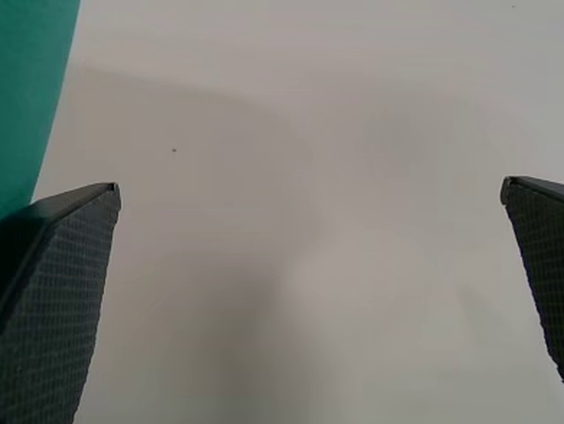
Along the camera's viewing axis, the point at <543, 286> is 3.6 inches out.
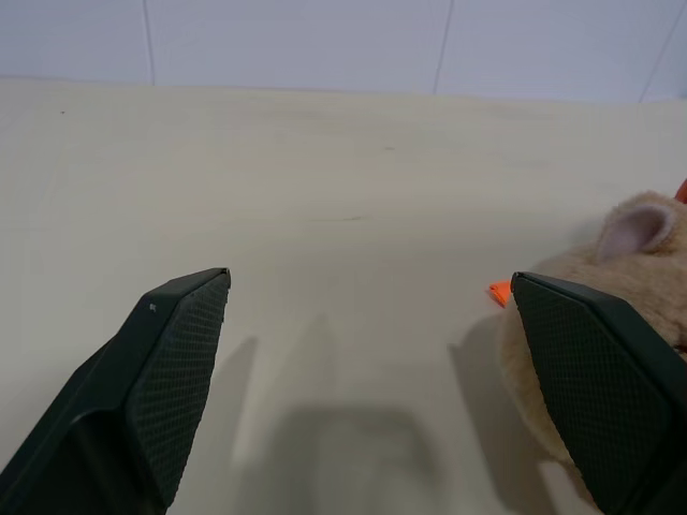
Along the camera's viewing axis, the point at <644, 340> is 2.6 inches out.
